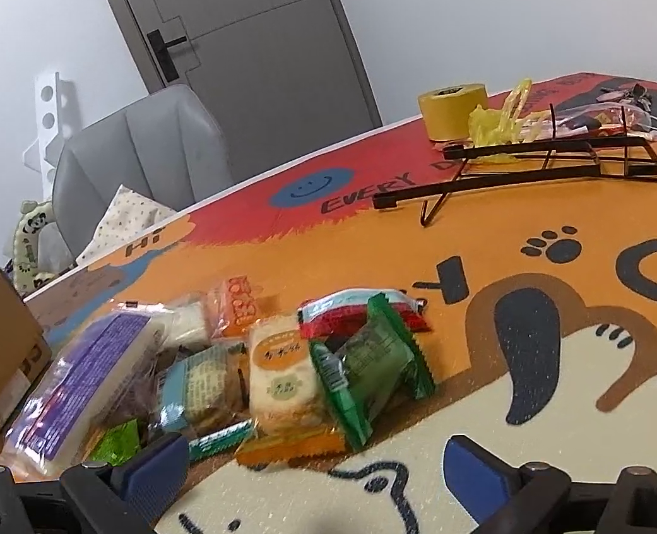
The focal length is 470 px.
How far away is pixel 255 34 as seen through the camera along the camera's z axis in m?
1.780

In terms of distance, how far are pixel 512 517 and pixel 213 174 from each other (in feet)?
3.346

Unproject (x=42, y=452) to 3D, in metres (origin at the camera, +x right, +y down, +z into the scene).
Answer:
(-0.140, 0.087, 0.186)

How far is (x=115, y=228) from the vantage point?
3.363ft

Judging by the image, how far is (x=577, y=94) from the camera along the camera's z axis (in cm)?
54.8

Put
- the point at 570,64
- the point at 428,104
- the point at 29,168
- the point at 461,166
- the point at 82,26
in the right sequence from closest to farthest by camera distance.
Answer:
the point at 461,166
the point at 428,104
the point at 570,64
the point at 82,26
the point at 29,168

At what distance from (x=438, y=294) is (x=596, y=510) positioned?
0.203m

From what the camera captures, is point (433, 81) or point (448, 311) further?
point (433, 81)

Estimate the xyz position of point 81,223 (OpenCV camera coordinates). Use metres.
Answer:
(-0.591, -0.119, 1.027)

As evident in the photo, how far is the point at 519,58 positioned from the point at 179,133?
2.572ft

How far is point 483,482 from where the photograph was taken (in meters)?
0.100

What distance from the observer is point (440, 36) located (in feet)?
3.934

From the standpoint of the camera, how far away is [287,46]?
183.5cm

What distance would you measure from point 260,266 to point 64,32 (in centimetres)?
182.7

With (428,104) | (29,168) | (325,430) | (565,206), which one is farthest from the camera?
(29,168)

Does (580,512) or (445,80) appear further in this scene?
(445,80)

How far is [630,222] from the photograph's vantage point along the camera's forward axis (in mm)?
274

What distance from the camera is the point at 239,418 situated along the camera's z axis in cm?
22.4

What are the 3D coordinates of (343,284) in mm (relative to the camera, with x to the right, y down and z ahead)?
(10, 12, 319)

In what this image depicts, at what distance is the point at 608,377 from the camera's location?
0.183 metres

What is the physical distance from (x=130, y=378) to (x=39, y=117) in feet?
6.095

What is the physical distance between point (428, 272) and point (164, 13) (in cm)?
184.8

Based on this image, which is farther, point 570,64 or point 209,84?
point 209,84
